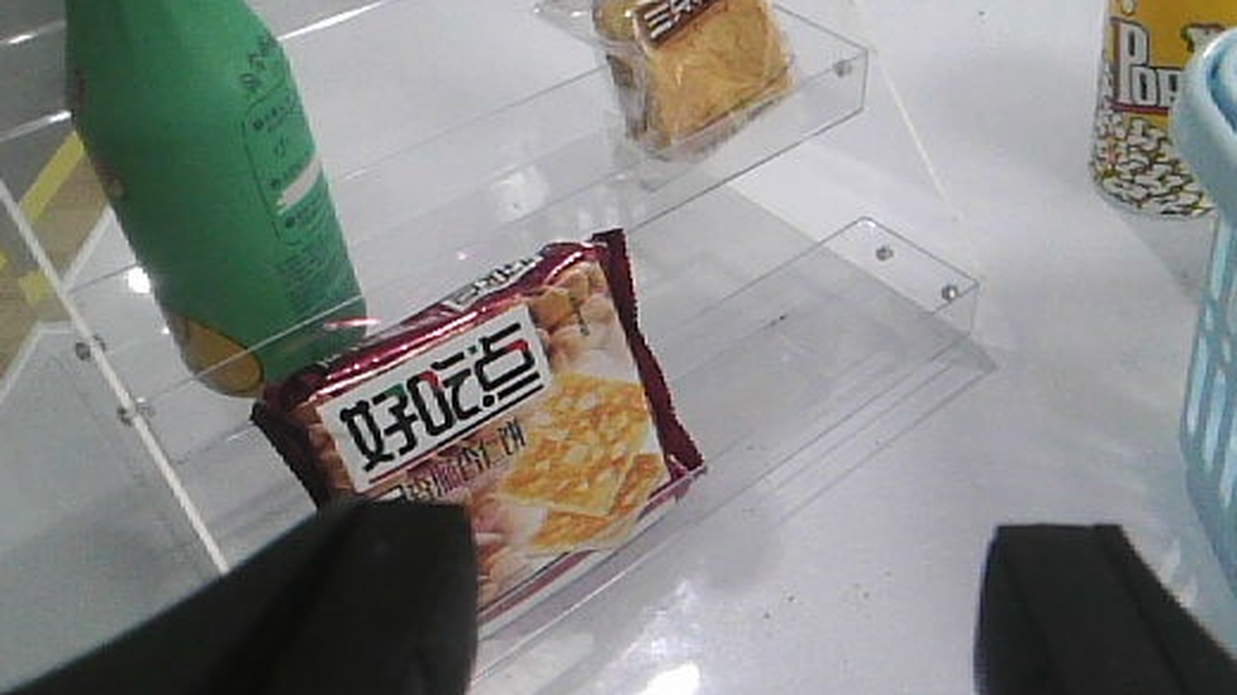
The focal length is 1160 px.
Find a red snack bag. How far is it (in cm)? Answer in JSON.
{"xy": [517, 403], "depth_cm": 42.4}
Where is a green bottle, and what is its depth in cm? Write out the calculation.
Pixel: (179, 77)
Opposite edges: (75, 120), (267, 31)
Size in the image = √((267 - 75)² + (120 - 31)²) = 212 px
Physical size ≈ 6.1 cm
Depth = focal length × physical size / size in the image = 1160 × 6.1 / 212 = 33.4 cm
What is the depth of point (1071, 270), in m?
0.62
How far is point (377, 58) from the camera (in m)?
0.82
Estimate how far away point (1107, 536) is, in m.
0.11
